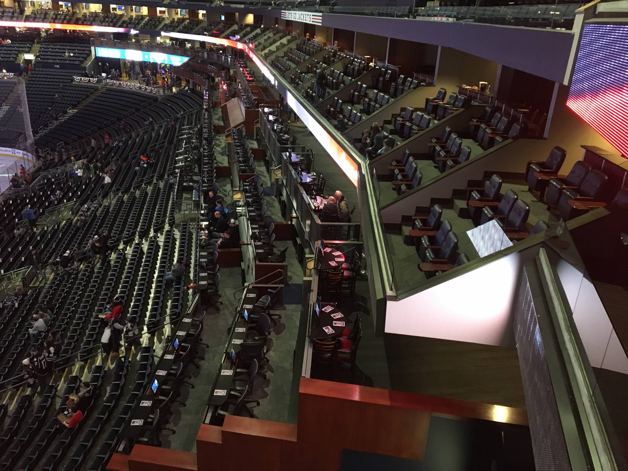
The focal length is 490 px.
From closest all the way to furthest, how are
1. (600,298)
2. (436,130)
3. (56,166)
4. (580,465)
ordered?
(580,465), (600,298), (436,130), (56,166)

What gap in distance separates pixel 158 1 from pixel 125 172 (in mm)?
21598

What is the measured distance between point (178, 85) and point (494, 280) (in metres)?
33.8

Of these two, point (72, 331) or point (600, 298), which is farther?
point (72, 331)

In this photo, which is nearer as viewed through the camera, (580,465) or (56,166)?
(580,465)

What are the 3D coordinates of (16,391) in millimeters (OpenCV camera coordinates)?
(-5300, 2784, 8656)

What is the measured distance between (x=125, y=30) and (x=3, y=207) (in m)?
25.0

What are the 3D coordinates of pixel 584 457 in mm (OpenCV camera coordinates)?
(1411, 1160, 2539)

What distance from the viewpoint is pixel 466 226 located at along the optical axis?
5.79m

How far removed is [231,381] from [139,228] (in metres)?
8.02

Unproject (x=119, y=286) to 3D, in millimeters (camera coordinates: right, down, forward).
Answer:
(-4256, 1121, 10648)

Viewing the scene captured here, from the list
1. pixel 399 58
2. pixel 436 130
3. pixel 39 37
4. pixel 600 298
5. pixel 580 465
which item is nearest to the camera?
pixel 580 465

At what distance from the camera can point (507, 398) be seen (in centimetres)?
525

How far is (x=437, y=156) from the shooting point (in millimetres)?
8008

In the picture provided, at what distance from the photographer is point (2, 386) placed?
27.7 feet

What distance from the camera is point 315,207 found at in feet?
26.9

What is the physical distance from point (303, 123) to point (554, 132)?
357 inches

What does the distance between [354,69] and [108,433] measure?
11.7 meters

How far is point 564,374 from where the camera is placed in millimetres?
3072

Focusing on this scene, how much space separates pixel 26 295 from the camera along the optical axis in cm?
1159

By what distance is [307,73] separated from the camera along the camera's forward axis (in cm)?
1736

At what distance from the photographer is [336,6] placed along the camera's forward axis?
18484 mm

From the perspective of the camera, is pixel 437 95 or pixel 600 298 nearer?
pixel 600 298
